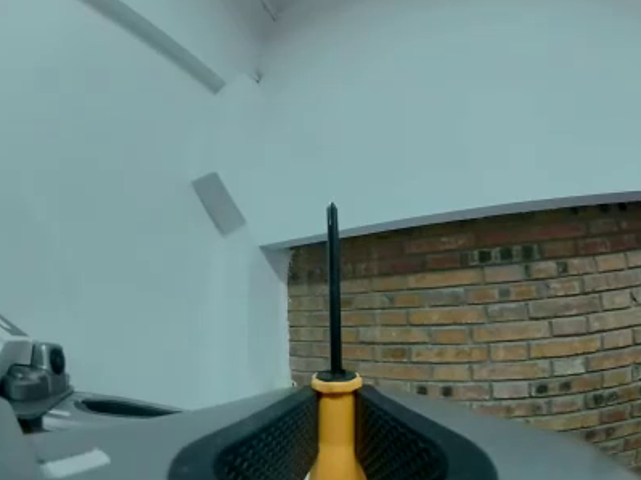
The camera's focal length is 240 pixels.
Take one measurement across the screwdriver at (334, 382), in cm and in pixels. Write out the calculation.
Real size ≈ 2.2 cm
Edges: (312, 382), (362, 382)
Size in pixels = 362 − 312 = 50 px
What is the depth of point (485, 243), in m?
0.68
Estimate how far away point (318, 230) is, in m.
0.76
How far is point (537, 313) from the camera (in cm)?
59.2
